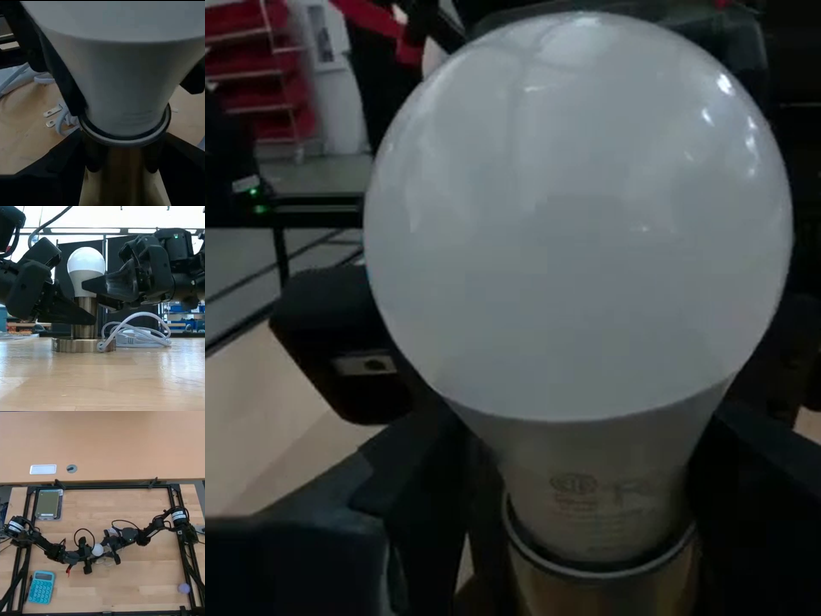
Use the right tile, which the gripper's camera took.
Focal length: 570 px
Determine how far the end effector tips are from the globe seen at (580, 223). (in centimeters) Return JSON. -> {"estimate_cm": 5.7}
